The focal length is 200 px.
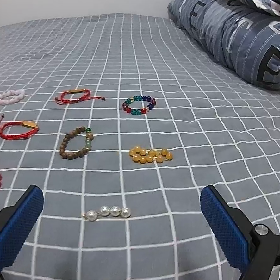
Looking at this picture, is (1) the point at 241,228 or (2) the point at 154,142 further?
(2) the point at 154,142

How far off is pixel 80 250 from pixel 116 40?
84.5cm

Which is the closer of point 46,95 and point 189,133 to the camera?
point 189,133

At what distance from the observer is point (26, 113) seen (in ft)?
1.078

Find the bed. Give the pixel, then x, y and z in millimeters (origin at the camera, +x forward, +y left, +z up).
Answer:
(214,130), at (337, -135, 16)

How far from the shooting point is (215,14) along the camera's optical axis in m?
0.609

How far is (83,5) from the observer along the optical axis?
982 mm

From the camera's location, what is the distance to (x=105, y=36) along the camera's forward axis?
0.822 meters

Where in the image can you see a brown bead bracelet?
[77,148]

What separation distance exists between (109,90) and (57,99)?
0.117 meters

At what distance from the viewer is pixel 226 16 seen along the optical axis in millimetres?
560

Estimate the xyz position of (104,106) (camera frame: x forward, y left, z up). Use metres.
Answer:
(0.368, 0.067, 0.064)

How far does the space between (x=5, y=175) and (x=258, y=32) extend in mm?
690

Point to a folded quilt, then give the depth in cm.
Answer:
(254, 51), 45.8 cm

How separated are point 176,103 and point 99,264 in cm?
32.5

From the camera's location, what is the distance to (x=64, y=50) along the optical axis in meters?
0.671

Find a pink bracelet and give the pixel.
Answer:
[10, 96]

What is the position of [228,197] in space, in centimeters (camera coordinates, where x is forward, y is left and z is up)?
(23.4, -11.9, -7.7)

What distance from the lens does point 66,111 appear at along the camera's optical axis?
34.3 cm

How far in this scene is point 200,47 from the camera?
0.822 metres

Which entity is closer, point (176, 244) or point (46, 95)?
point (176, 244)
